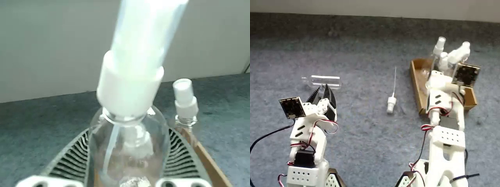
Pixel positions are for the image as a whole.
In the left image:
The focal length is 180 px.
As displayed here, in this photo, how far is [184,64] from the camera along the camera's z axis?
0.431 meters

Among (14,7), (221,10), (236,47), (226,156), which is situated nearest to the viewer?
(226,156)

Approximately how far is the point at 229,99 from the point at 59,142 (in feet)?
1.180

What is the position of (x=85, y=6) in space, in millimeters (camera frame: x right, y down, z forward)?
(-83, -163, 330)

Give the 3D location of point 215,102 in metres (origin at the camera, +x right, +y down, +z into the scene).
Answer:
(0.187, 0.019, 0.384)

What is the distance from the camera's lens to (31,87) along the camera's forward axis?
41.0cm

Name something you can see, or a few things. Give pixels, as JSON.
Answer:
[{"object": "clear bottle", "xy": [129, 152]}]

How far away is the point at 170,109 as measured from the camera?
37.3 centimetres

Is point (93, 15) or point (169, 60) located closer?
point (93, 15)

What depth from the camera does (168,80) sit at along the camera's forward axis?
0.453 m

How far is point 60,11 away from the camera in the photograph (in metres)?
0.330

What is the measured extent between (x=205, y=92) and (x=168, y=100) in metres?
0.098

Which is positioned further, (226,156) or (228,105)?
(228,105)

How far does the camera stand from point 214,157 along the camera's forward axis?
10.80 inches

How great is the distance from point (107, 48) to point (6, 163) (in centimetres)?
27.8

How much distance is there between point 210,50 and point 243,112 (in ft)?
0.521

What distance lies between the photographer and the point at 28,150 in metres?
0.305

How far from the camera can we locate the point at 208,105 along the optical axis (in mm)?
377
